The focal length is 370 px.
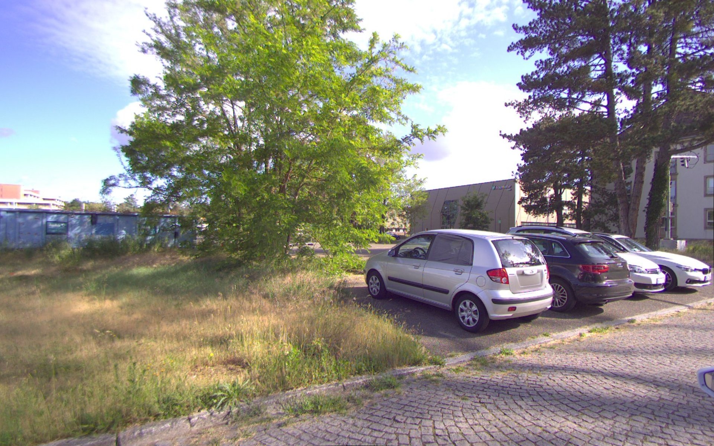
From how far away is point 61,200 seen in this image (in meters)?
15.7

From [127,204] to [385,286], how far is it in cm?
1312

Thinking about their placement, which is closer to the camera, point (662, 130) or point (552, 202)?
point (662, 130)

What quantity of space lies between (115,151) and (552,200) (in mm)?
45477

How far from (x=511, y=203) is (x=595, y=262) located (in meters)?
58.8

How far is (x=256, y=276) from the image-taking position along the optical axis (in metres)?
8.36

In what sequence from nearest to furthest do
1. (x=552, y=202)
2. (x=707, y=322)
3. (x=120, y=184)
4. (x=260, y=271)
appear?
1. (x=707, y=322)
2. (x=260, y=271)
3. (x=120, y=184)
4. (x=552, y=202)

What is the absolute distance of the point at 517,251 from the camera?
6.33 metres

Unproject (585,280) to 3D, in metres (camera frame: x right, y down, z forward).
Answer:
(4.13, 0.96, 6.69)

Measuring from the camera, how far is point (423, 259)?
6.43 metres

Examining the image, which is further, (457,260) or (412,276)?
(412,276)

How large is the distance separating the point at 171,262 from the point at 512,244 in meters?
8.58

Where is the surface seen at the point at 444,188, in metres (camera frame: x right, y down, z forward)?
(17.22, -7.27, 74.41)

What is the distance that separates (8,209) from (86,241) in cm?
303

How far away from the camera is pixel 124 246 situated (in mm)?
12789

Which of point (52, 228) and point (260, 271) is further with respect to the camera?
point (52, 228)

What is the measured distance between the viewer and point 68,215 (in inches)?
560

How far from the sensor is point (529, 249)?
612 centimetres

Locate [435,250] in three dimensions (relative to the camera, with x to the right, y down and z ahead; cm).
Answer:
(130, 40, 625)

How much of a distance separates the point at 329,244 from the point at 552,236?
17.0ft

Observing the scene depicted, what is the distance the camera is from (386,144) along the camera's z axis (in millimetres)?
9841

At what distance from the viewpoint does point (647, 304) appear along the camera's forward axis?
7907mm

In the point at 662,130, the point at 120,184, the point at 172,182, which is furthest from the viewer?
the point at 662,130
